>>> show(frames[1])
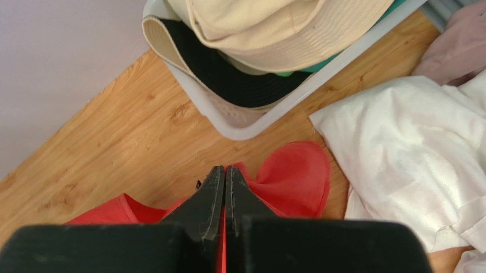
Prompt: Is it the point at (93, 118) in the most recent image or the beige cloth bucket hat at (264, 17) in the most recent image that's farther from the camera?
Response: the point at (93, 118) in the most recent image

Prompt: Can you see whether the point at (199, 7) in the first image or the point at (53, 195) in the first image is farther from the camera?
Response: the point at (53, 195) in the first image

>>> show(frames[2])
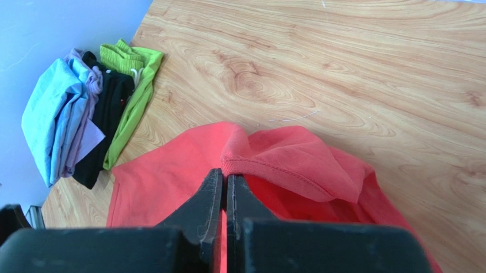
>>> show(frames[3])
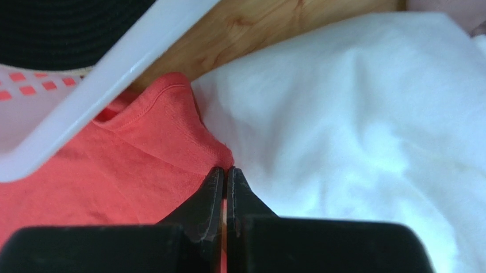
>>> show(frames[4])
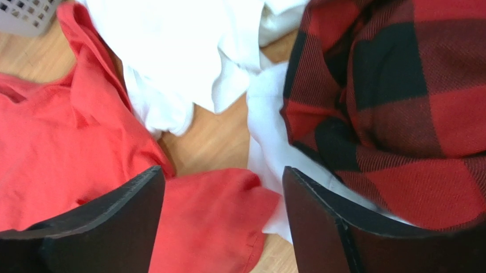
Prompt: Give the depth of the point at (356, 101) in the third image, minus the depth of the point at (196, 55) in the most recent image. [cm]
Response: -10.4 cm

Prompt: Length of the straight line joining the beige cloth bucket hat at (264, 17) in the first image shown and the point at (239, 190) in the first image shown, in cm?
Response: around 17.9 cm

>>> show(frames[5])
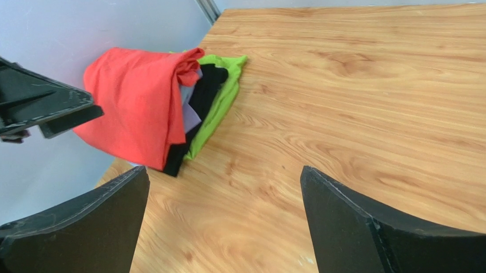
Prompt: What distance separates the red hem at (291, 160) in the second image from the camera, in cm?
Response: around 20.5 cm

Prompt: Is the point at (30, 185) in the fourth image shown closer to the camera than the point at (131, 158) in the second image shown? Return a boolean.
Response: true

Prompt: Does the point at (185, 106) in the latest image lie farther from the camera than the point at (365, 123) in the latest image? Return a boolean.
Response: true

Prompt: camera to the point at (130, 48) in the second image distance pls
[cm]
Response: around 68.0 cm

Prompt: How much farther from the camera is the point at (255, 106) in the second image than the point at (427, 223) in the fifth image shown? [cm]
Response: 32.5 cm

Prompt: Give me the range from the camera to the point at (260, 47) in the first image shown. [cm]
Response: around 27.1 cm

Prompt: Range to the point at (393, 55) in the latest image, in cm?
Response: around 50.8 cm

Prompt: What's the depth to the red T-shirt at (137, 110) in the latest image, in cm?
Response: around 49.2 cm

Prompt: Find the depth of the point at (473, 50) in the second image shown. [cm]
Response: around 27.3 cm

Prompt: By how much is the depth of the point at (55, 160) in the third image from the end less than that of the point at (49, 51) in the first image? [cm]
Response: 17.6 cm

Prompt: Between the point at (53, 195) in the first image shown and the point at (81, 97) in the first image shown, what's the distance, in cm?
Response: around 22.2 cm

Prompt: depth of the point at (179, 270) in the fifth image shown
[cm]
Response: around 45.7 cm

